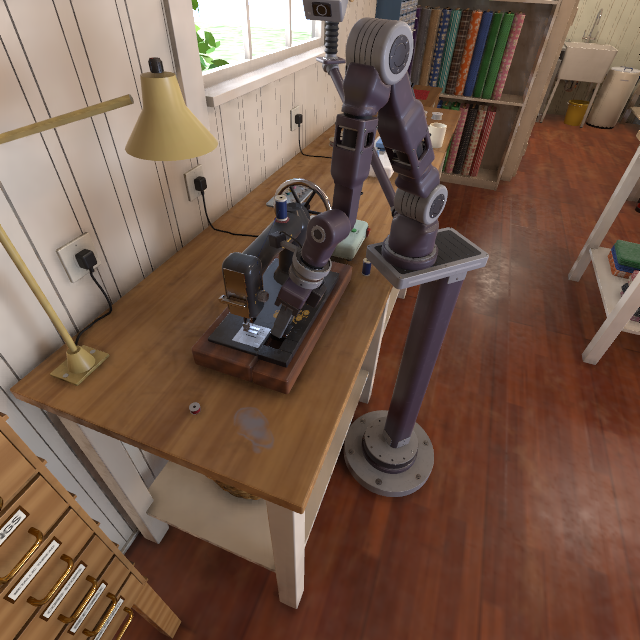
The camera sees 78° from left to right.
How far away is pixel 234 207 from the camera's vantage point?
54.46 inches

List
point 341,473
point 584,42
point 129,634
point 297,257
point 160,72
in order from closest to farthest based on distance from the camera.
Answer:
1. point 160,72
2. point 297,257
3. point 129,634
4. point 341,473
5. point 584,42

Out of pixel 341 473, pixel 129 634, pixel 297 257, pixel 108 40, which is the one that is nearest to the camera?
pixel 297 257

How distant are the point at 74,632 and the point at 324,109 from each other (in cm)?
214.3

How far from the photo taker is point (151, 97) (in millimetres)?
509

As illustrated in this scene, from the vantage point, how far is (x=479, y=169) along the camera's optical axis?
12.398 ft

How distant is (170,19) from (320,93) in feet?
3.683

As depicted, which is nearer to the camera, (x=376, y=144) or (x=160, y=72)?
(x=160, y=72)

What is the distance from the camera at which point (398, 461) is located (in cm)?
147.2

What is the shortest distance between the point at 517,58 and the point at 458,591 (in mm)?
3762

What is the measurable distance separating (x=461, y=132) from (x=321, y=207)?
2695 millimetres

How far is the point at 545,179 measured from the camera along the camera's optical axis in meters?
3.853

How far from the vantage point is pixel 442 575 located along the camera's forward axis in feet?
4.246

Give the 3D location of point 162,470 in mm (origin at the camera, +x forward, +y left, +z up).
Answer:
(1303, 523, -500)

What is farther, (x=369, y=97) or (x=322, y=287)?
(x=322, y=287)

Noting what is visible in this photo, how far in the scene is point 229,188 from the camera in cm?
136.1

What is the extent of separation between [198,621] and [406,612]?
0.636 m

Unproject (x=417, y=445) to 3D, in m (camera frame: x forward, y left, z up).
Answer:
(1.524, -0.379, -0.488)

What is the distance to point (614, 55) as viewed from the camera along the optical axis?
465.3cm

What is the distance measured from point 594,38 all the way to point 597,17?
8.58 inches

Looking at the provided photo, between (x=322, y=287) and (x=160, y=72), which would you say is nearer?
(x=160, y=72)

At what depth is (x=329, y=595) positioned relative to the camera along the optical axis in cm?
124.3

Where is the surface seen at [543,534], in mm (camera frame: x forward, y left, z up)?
(1399, -797, -765)
